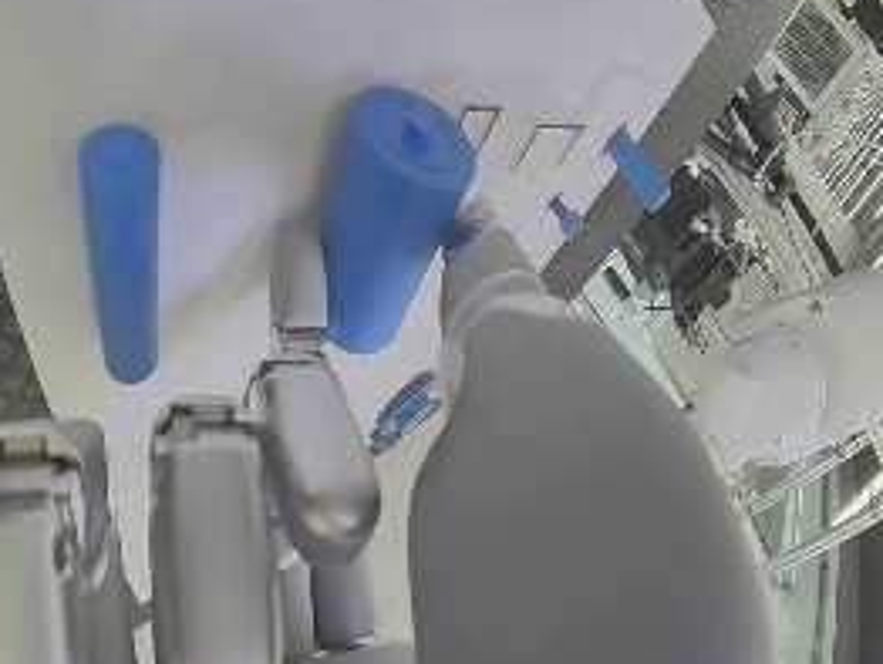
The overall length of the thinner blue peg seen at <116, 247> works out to 1.9 inches.
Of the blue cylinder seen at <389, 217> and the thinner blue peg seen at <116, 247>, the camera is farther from the blue cylinder.
